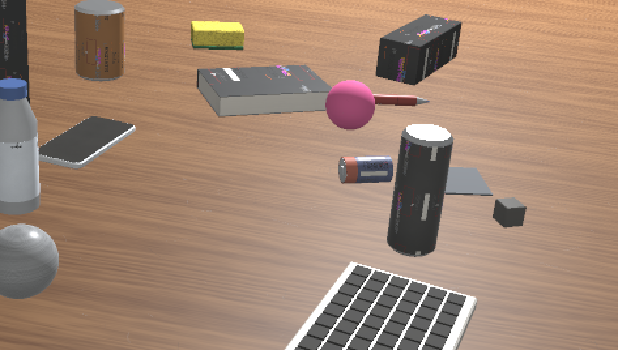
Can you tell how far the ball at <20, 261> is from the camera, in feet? ~2.5 ft
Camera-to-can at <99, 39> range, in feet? ~4.2 ft
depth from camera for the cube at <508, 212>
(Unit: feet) ~3.2 ft
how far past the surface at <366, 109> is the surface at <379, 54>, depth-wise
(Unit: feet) ~0.8 ft
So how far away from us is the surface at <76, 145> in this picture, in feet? ~3.5 ft
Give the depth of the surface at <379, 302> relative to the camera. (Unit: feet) ~2.6 ft
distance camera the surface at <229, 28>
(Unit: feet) ~5.0 ft
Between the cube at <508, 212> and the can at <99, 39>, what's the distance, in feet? ~2.2 ft
